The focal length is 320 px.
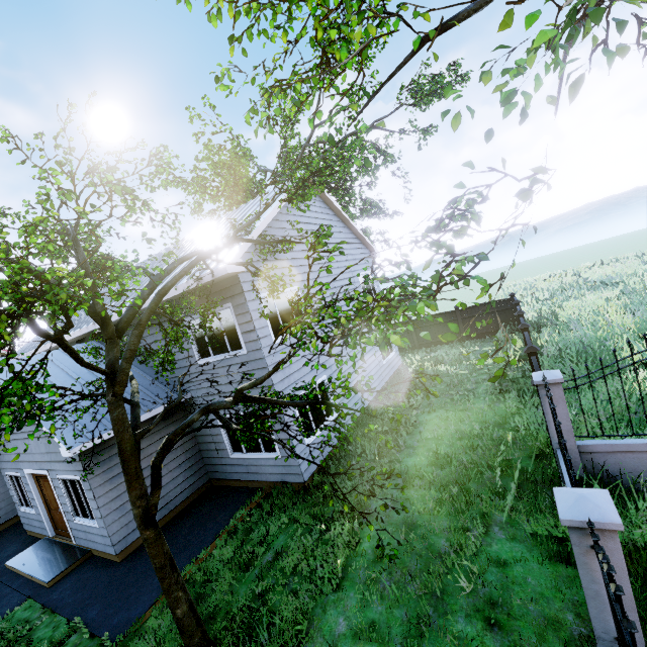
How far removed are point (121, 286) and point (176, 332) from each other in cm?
336

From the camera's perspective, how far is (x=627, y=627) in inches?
64.1

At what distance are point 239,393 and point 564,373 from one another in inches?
454

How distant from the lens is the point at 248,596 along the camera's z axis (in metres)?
5.83

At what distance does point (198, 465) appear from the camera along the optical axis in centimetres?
1025

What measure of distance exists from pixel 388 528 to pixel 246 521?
3945 millimetres

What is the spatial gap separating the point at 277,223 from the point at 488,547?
366 inches

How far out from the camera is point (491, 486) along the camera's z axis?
6.59 meters

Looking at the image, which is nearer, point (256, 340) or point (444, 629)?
point (444, 629)

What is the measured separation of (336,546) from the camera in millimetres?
6312

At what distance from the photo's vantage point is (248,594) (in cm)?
587

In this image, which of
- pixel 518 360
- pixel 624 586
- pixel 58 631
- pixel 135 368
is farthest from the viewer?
pixel 518 360

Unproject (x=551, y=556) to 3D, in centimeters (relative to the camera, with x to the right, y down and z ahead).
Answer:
(346, 354, 491)

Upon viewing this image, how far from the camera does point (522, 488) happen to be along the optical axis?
21.3 ft

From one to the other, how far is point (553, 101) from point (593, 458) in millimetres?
5805

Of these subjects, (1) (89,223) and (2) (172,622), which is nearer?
(1) (89,223)

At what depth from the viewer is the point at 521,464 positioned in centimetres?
716

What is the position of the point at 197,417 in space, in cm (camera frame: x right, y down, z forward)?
(-154, 114, 395)

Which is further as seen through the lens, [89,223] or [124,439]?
[124,439]

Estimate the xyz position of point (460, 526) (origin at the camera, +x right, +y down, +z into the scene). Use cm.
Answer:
(252, 373, 596)

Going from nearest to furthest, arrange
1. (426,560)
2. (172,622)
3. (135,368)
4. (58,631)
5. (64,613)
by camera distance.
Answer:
(426,560) → (172,622) → (58,631) → (64,613) → (135,368)

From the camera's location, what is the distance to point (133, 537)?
831cm

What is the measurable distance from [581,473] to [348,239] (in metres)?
11.5
